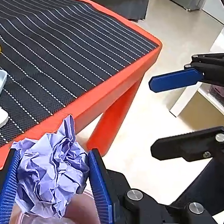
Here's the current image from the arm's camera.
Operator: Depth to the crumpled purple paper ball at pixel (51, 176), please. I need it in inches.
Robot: 3.8 inches
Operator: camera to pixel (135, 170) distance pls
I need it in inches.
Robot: 31.0 inches
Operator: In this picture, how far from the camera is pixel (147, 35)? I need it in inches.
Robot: 18.7 inches
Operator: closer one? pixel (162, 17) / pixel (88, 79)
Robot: Pixel (88, 79)
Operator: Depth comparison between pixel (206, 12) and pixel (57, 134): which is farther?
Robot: Pixel (206, 12)
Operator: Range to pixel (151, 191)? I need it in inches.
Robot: 29.7 inches
